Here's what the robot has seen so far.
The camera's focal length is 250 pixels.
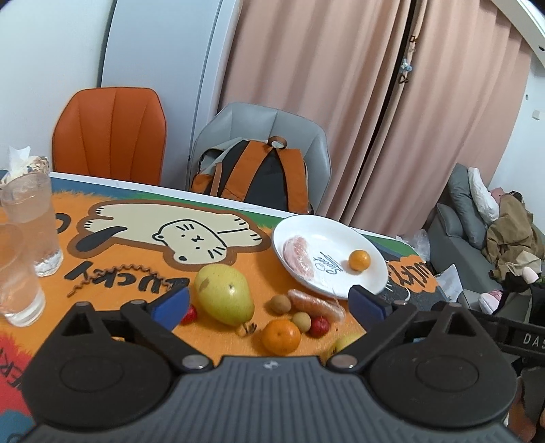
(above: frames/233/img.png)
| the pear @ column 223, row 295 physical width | 8 centimeters |
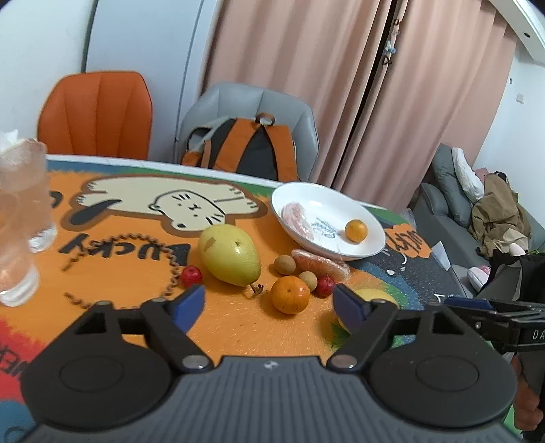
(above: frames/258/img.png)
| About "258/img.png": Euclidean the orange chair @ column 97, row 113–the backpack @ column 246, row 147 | 62 centimeters |
